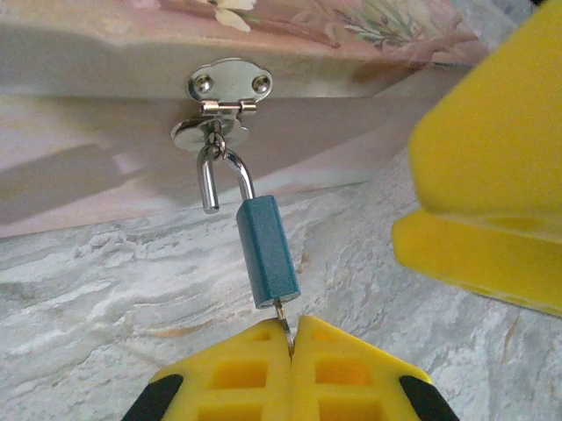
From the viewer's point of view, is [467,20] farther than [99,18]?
Yes

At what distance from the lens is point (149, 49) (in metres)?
0.070

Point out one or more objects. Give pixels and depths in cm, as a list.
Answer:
- key (283,317): 8.7 cm
- blue padlock (268,250): 7.9 cm
- worktop (105,298): 12.0 cm

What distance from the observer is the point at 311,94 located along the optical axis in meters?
0.102

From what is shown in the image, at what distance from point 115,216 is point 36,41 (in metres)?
0.081

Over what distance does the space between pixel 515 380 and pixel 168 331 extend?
0.172m

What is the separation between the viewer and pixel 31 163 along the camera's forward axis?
89mm

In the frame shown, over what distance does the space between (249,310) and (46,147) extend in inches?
3.52

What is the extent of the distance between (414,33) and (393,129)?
0.133 feet

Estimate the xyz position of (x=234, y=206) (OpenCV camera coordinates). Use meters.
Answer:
(-0.023, -0.002, 0.159)

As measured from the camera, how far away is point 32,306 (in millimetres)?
111

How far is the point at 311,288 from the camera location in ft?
0.505

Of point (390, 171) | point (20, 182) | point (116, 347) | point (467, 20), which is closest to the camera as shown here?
point (20, 182)

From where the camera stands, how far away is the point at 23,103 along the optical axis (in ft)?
0.235

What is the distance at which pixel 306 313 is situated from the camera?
147mm

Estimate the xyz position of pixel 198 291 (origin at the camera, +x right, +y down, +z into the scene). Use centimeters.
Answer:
(-3.4, 3.1, 13.4)

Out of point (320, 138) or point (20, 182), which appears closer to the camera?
point (20, 182)

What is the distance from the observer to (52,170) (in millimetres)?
94
